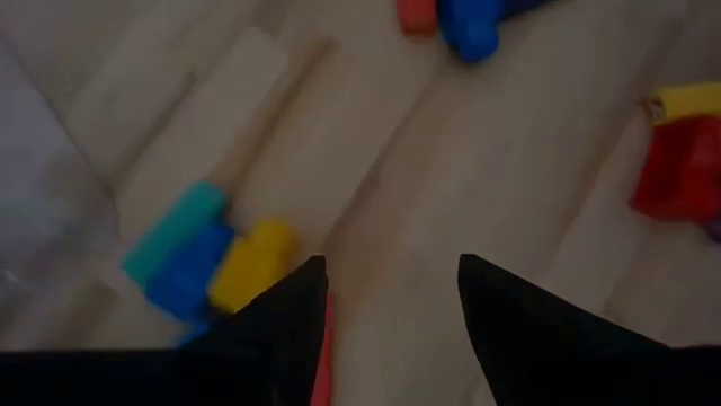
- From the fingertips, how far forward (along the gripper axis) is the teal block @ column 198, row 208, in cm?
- 11.9 cm from the fingertips.
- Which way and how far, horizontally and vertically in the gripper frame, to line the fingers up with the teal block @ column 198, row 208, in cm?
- It's 11.5 cm left and 2.4 cm down in the gripper's frame.
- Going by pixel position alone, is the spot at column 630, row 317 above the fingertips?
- No.
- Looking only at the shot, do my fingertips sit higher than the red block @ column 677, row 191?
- No.
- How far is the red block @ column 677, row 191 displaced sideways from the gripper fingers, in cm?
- 19.2 cm right, more or less.
